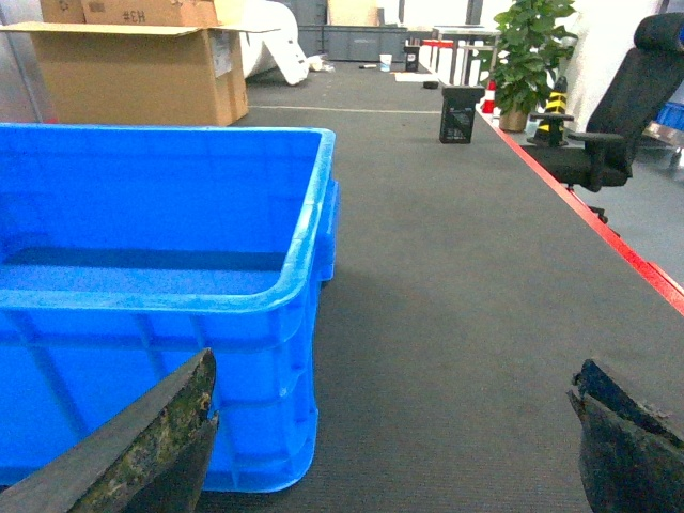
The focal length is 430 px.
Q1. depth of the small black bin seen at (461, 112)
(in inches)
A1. around 40.7 in

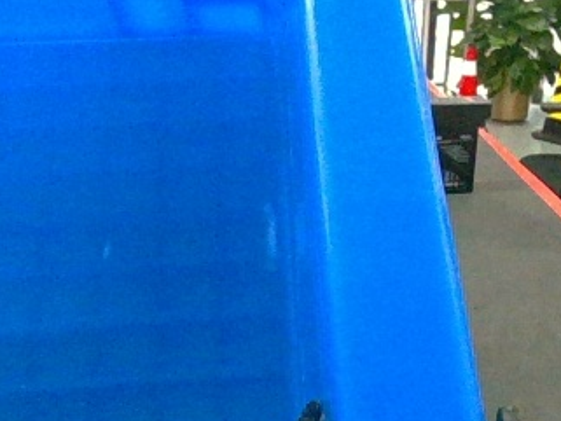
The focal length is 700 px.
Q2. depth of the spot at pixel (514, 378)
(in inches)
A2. around 24.0 in

